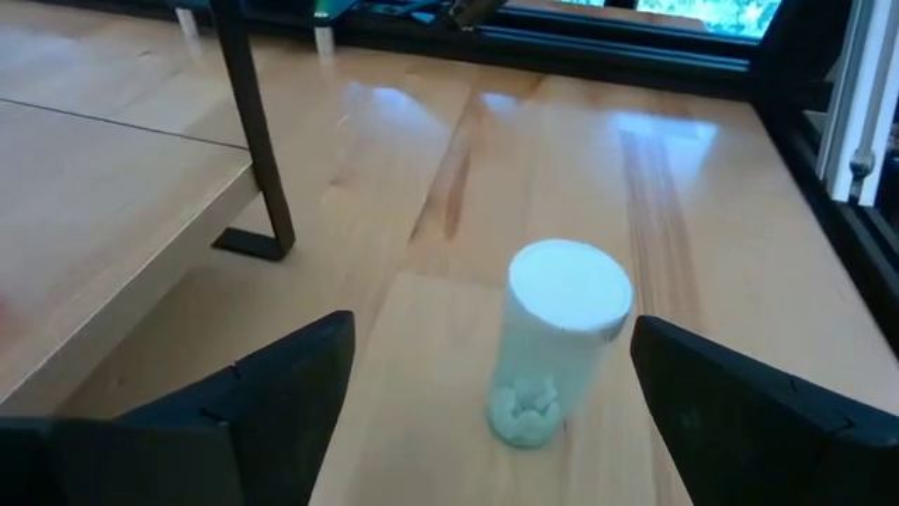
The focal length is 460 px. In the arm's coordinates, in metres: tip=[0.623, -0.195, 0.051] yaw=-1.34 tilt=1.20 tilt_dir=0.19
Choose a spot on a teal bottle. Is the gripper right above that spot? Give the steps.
Teal bottle: at (558, 342)
Going straight down, the gripper lands at: (495, 336)
Offset right in the picture ~ 0.011 m
Offset up in the picture ~ -0.011 m
Picture right, in the arm's axes = (cos(yaw), sin(yaw)) = (cos(-1.34), sin(-1.34)) = (0.229, -0.973)
Picture up, in the arm's axes = (-sin(yaw), cos(yaw)) = (0.973, 0.229)
Move = offset right * picture right + offset up * picture up = 0.011 * (0.229, -0.973) + (-0.011) * (0.973, 0.229) = (-0.008, -0.013) m
New position = tip + move = (0.623, -0.195) + (-0.008, -0.013) = (0.615, -0.208) m
Length of the move = sqrt((-0.008)**2 + (-0.013)**2) = 0.015 m
Lined up (within 0.02 m)? 0.015 < 0.02, so yes
